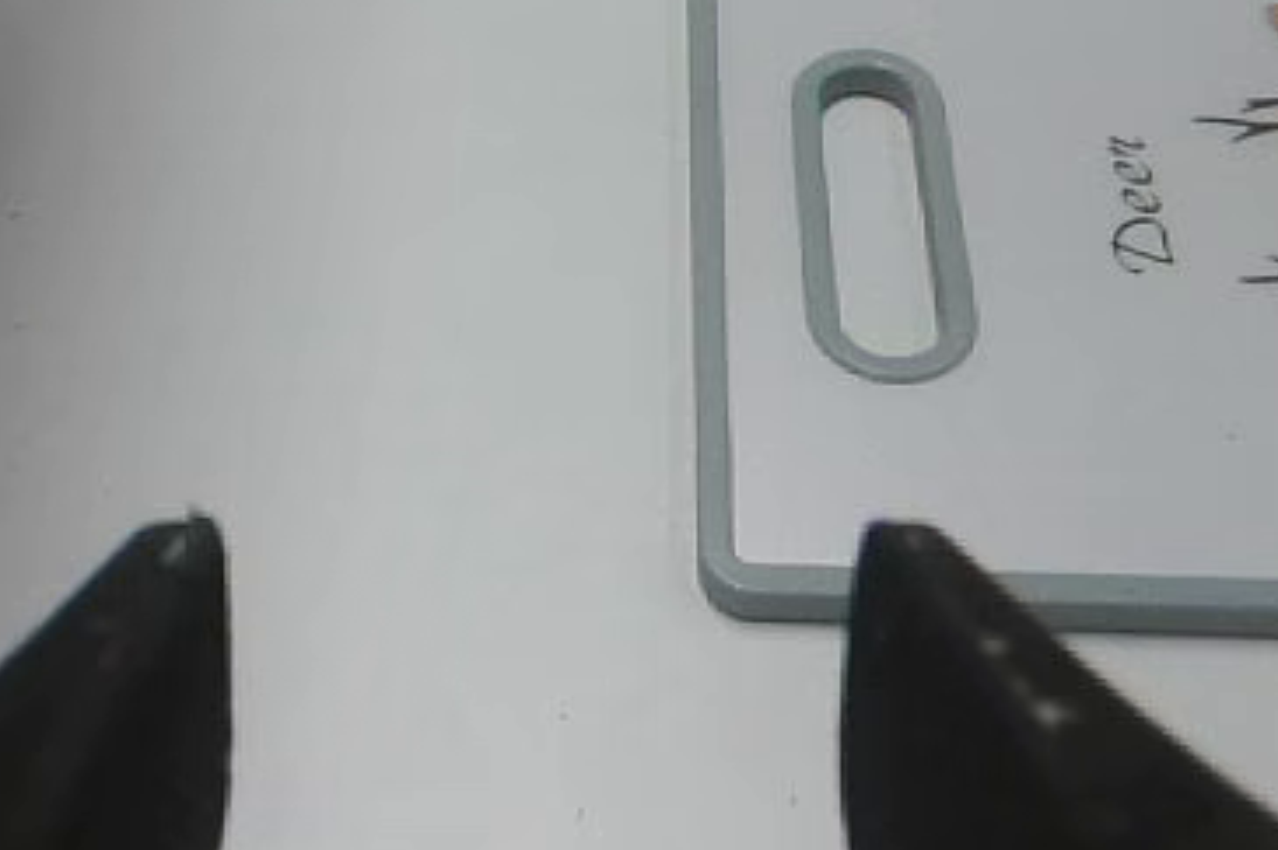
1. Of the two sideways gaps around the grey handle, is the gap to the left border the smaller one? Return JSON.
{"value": "no"}
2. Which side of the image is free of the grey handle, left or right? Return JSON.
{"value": "left"}
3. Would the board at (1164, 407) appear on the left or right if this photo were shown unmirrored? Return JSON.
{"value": "right"}
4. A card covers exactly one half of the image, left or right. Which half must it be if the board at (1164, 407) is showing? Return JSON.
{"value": "left"}
